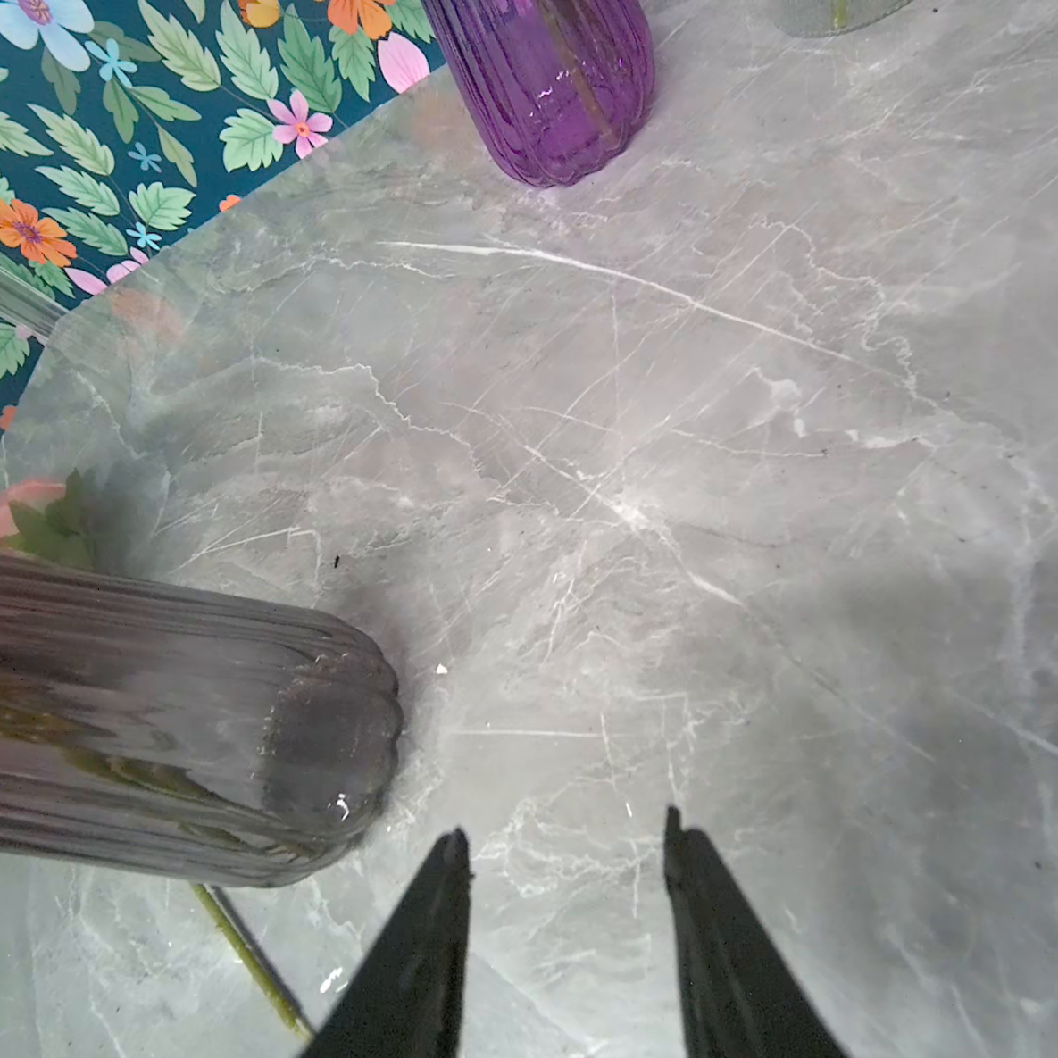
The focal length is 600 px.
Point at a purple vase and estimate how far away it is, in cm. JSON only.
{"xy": [551, 83], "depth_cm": 31.6}
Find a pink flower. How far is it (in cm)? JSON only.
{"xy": [18, 514], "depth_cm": 45.3}
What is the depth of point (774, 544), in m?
0.213
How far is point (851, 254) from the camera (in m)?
0.244
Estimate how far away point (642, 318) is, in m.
0.284
